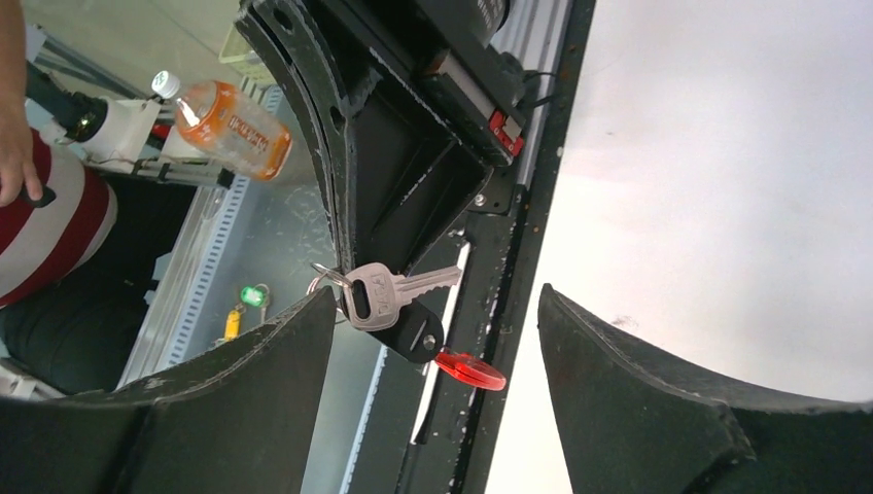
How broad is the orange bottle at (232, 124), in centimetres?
about 10.0 cm
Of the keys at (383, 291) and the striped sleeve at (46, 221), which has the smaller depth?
the keys
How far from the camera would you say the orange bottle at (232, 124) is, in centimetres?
about 60.5 cm
